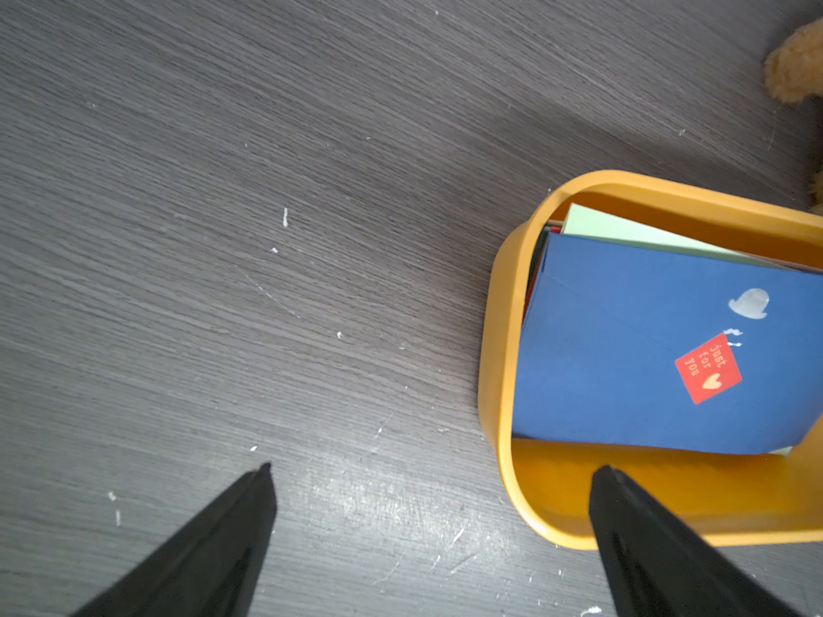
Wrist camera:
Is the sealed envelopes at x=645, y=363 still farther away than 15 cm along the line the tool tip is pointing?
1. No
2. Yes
1. No
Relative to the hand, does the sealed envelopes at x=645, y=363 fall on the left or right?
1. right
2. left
1. right
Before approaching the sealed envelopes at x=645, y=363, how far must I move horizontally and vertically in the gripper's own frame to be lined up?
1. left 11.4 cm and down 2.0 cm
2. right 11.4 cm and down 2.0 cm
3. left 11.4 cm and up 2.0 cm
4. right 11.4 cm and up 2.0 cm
2. right 11.4 cm and down 2.0 cm
